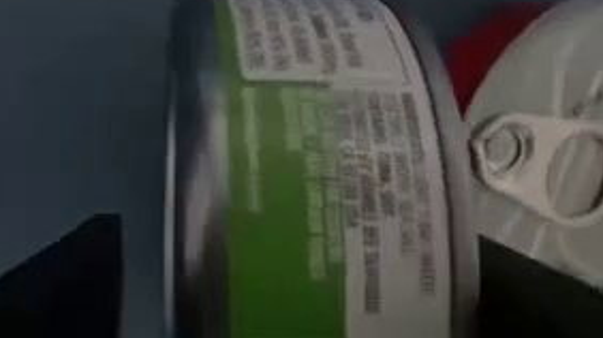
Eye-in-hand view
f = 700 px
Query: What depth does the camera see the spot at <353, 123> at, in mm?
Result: 82
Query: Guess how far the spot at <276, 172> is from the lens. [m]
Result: 0.078
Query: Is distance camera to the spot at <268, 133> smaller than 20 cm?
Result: yes
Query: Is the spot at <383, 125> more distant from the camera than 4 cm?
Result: yes
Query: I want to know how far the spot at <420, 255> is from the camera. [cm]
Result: 8.0
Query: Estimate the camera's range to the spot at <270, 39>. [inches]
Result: 3.4
